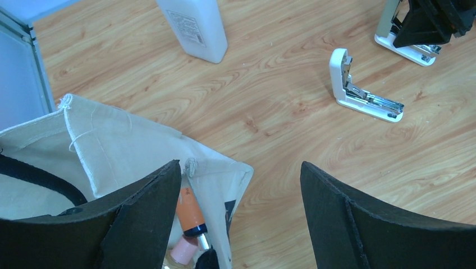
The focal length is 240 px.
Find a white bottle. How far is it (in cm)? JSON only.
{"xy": [192, 15], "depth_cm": 32.9}
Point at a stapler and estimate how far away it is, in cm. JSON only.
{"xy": [354, 97], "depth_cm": 38.1}
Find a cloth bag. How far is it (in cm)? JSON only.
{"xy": [91, 143], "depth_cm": 18.5}
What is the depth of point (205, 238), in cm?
34.1
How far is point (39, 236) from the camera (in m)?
0.046
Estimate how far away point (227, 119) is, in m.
0.423
